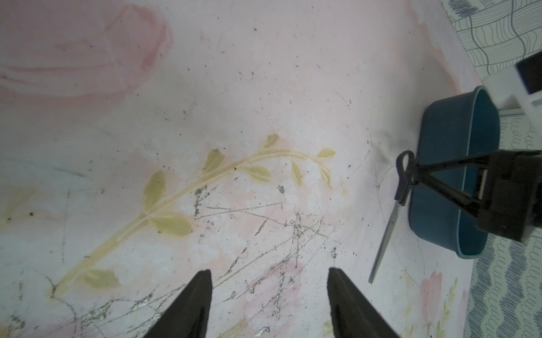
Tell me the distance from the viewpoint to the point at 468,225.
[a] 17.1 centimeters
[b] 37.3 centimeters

[b]

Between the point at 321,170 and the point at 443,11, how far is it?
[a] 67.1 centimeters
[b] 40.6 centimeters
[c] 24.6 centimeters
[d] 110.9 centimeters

[b]

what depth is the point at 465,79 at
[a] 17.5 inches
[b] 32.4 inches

[a]

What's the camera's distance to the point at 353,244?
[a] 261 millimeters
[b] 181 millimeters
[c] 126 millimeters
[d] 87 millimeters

[a]

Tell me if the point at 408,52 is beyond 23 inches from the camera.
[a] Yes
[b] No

[b]

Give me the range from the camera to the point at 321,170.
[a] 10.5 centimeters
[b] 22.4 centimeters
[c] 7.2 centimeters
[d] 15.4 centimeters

[b]

